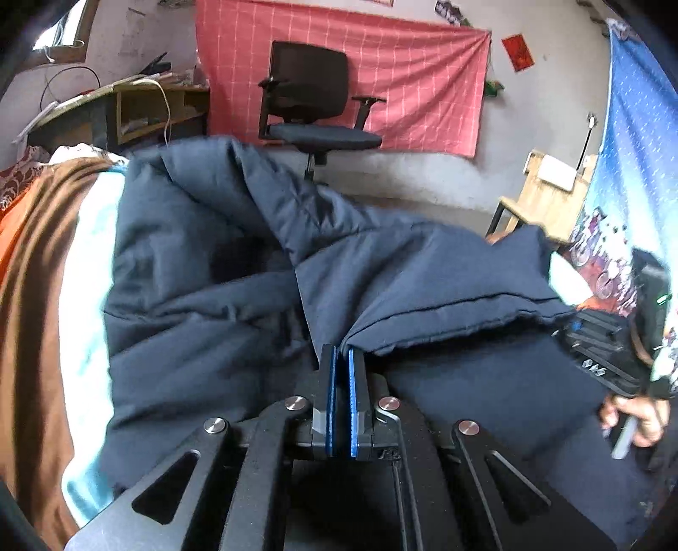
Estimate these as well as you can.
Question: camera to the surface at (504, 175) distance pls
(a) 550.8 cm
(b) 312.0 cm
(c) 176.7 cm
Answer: c

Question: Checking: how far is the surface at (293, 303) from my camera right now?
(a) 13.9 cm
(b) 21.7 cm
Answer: a

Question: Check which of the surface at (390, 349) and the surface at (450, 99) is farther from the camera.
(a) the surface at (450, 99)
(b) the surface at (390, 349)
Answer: a

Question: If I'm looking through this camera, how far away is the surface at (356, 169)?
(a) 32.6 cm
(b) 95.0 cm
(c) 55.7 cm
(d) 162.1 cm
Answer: d

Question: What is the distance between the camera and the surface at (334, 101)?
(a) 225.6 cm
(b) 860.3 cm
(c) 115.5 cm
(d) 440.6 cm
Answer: c

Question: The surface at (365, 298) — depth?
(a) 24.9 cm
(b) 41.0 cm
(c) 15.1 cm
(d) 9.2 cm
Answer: c

